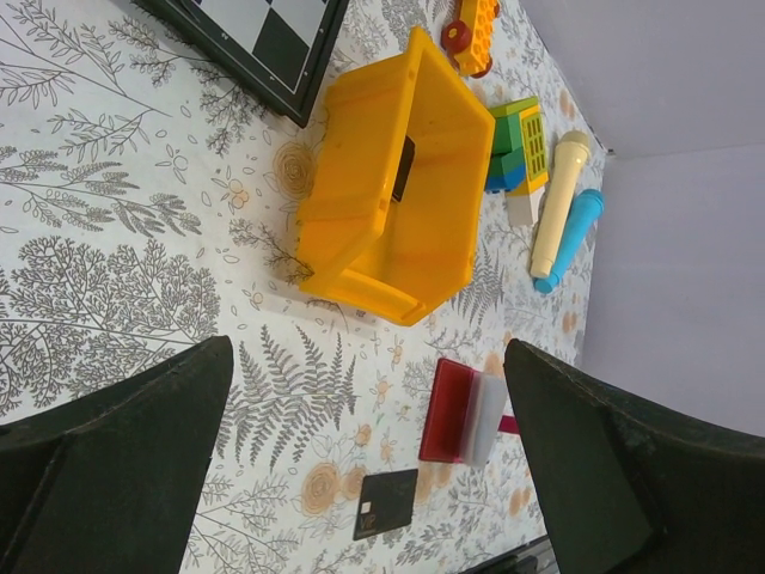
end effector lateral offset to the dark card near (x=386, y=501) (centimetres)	right by 1.3
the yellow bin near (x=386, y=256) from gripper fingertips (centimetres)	25.7
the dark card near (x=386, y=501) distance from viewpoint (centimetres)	42.4
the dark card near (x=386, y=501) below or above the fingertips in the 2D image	below
